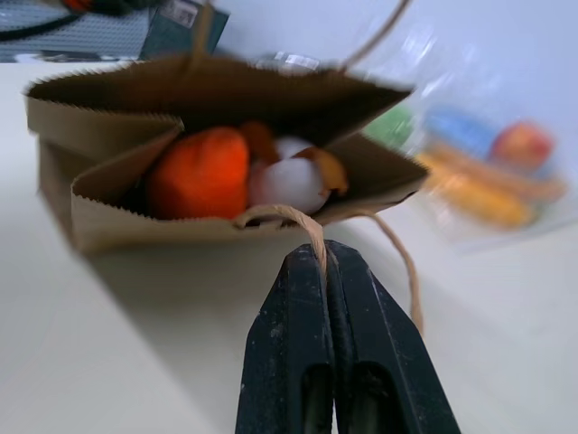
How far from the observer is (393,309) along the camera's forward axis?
6.7 cm

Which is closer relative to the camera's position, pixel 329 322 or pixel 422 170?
pixel 329 322

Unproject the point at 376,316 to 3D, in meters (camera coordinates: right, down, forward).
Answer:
(0.017, 0.018, 0.065)

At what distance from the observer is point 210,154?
0.677ft

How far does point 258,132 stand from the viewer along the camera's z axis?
23.9 cm

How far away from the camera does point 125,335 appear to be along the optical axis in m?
0.203

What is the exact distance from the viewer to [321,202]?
0.253 m

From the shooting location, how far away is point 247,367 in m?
0.060

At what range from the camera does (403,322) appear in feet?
0.214

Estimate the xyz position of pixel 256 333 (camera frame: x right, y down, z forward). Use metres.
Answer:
(-0.005, 0.021, 0.065)

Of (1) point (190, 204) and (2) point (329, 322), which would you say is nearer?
(2) point (329, 322)

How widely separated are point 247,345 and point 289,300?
0.036 ft

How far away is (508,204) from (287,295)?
0.479 meters

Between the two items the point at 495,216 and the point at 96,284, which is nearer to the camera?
the point at 96,284

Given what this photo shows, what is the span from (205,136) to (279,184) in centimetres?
5.6

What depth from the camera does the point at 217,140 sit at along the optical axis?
0.690ft
